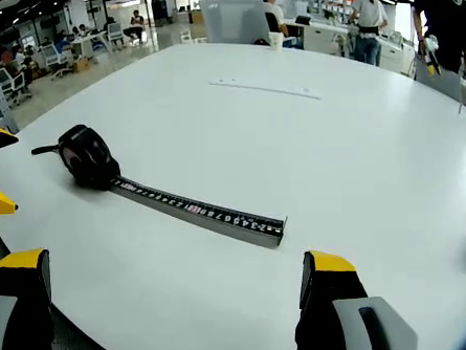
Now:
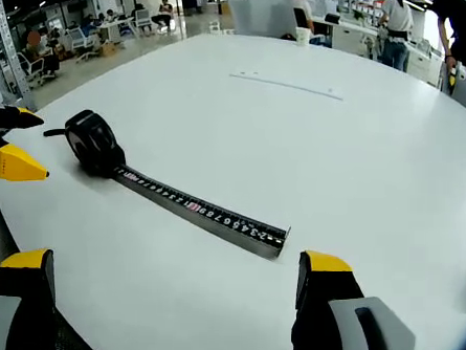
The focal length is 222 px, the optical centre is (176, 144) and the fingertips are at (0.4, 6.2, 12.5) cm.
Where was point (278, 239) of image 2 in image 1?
[277, 229]
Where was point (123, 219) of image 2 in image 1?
[121, 226]
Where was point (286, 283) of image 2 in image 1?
[286, 272]
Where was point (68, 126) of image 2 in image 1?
[62, 141]
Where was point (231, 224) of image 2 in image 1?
[232, 221]
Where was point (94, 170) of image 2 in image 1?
[90, 183]
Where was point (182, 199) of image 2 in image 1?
[182, 203]
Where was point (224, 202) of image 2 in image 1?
[221, 202]
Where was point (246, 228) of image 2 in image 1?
[246, 223]
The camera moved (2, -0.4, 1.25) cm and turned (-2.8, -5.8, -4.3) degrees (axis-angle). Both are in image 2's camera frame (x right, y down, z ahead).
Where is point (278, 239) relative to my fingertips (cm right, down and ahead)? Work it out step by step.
Match in image 1: (277, 229)
Lens distortion: too large to triangulate
Estimated depth ≈ 17.5 cm
Right of the camera ≈ 9.4 cm
Down from the camera ≈ 8.7 cm
Offset = (right, down, depth) - fingertips = (9.4, 8.7, 17.5) - (0.4, 6.2, 12.5) = (9.0, 2.5, 5.0) cm
Would closing now pinch that exact spot? no
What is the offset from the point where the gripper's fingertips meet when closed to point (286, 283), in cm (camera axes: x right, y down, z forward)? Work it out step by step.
Match in image 1: (286, 272)
Lens distortion: too large to triangulate
Estimated depth ≈ 15.2 cm
Right of the camera ≈ 9.8 cm
Down from the camera ≈ 12.4 cm
Offset = (right, down, depth) - fingertips = (9.8, 12.4, 15.2) - (0.4, 6.2, 12.5) = (9.4, 6.2, 2.7) cm
Would closing now pinch that exact spot? no
